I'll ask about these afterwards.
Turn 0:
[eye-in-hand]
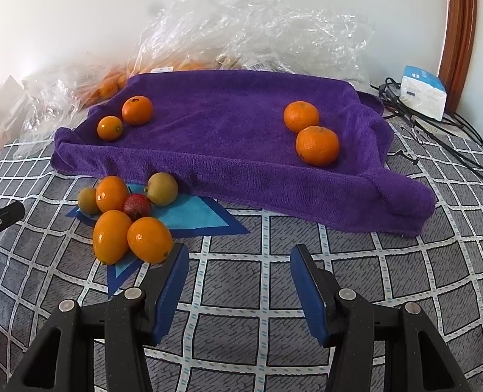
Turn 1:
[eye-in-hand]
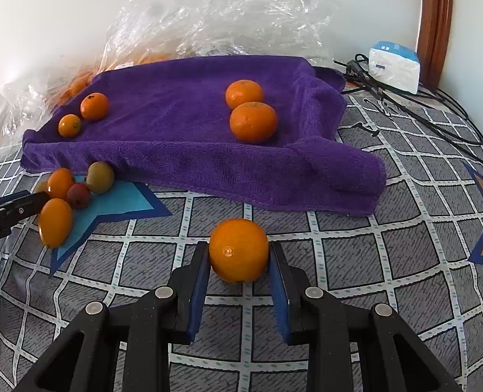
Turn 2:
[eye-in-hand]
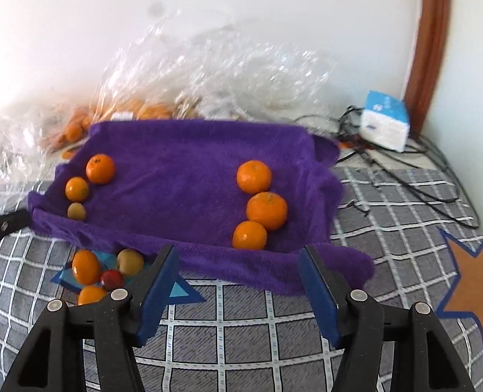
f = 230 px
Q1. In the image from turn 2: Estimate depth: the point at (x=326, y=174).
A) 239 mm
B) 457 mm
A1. A

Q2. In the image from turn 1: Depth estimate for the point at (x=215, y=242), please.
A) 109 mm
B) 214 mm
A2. A

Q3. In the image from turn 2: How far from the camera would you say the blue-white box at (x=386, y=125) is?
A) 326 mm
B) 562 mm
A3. A

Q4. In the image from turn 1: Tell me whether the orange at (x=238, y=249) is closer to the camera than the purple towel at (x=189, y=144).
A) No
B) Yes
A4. B

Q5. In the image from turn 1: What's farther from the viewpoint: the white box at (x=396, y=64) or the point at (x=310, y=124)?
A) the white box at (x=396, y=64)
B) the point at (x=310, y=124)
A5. A

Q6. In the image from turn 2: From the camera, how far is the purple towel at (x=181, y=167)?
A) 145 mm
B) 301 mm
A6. B

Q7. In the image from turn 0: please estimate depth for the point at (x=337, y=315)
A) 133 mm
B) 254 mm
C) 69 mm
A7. C

